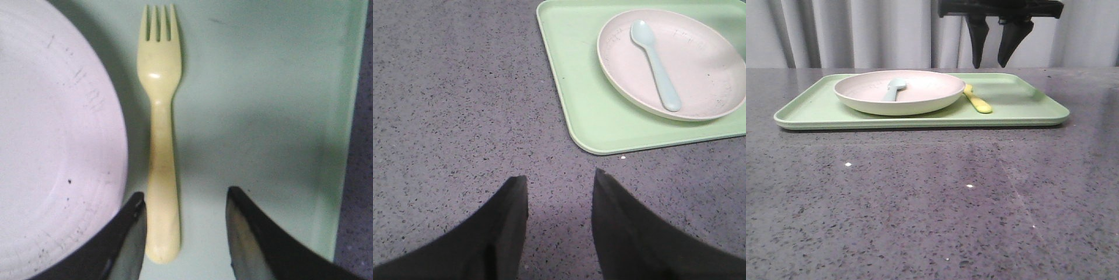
need distance the point at [508, 157] to the pale blue-green spoon at pixel [655, 56]
24 centimeters.
Going by depth from the camera, is the point at [624, 151] the nearer one relative to the point at [692, 270]?
No.
Which one is deeper in the image, the point at [508, 157] or the point at [566, 49]?
The point at [566, 49].
